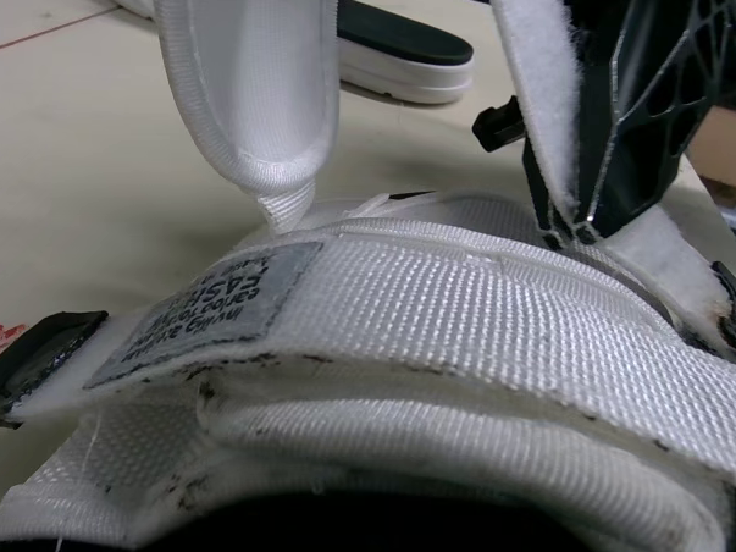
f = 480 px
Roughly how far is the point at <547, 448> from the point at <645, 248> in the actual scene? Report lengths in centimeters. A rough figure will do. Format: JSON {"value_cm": 4}
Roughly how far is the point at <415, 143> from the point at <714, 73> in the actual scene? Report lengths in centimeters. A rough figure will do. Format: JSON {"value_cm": 16}
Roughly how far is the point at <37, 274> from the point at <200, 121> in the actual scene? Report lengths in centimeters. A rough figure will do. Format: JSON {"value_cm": 7}
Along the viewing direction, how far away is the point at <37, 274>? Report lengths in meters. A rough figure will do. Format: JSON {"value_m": 0.12}
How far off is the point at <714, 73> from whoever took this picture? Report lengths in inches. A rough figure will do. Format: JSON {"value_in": 3}
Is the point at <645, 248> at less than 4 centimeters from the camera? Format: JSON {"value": false}
